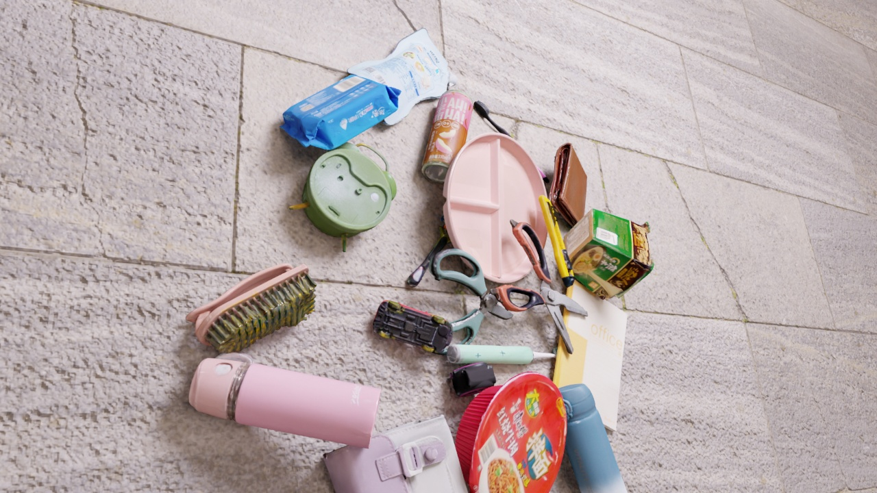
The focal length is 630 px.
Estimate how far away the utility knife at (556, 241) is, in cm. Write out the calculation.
Edge pixels: (544, 195), (569, 286)
True size parallel to the image plane ≈ 15.0 cm
Size in the image = sqrt((569 - 544)^2 + (286 - 195)^2) = 94 px
Depth = focal length * true size / size in the image = 630 * 15.0 / 94 = 100.5 cm
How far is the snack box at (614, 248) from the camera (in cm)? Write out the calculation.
Edge pixels: (567, 253), (650, 253)
True size parallel to the image plane ≈ 13.4 cm
Size in the image = 650 - 567 = 83 px
Depth = focal length * true size / size in the image = 630 * 13.4 / 83 = 101.7 cm
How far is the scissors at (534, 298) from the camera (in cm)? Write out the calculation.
Edge pixels: (511, 220), (571, 353)
True size parallel to the image plane ≈ 22.2 cm
Size in the image = sqrt((571 - 511)^2 + (353 - 220)^2) = 146 px
Depth = focal length * true size / size in the image = 630 * 22.2 / 146 = 95.8 cm
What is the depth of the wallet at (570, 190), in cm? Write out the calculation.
Edge pixels: (572, 145), (565, 221)
True size parallel to the image plane ≈ 13.2 cm
Size in the image = sqrt((572 - 565)^2 + (221 - 145)^2) = 76 px
Depth = focal length * true size / size in the image = 630 * 13.2 / 76 = 109.4 cm
